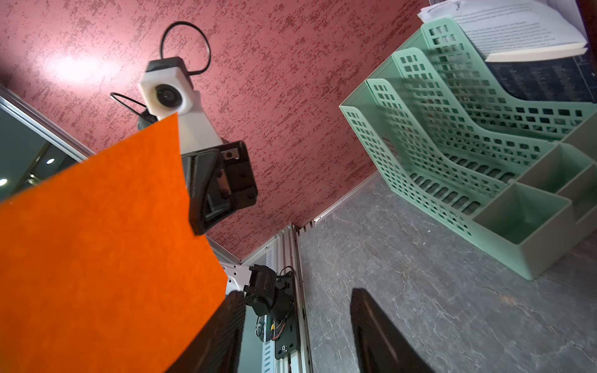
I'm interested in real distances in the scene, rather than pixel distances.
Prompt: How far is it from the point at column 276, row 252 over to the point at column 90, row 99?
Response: Around 709 millimetres.

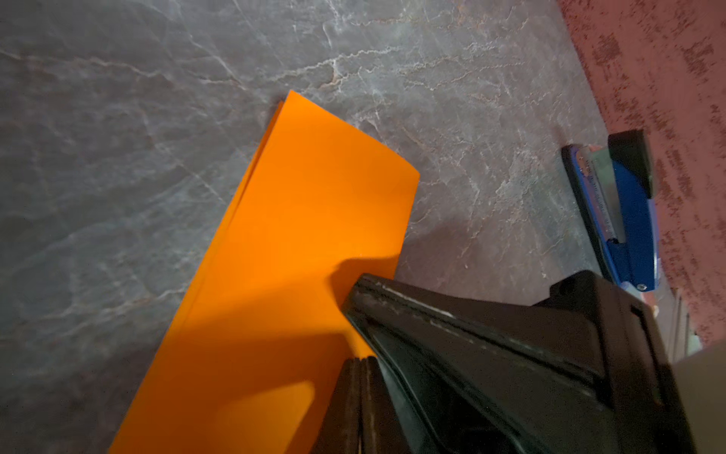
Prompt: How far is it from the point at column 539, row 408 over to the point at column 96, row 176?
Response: Around 137 millimetres.

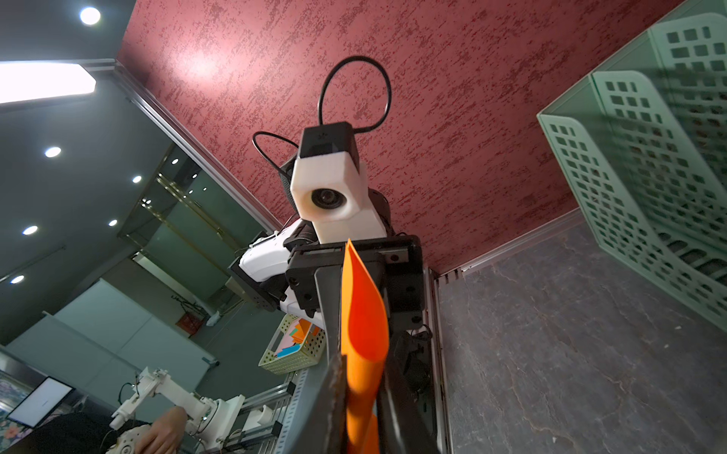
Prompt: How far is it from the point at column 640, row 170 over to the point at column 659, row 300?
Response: Around 180 millimetres.

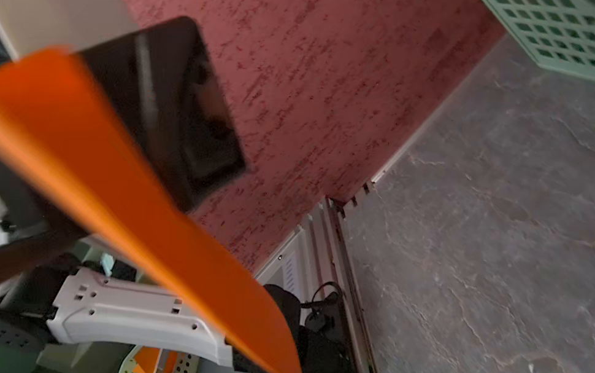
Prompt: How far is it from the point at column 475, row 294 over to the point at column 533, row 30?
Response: Around 262 millimetres.

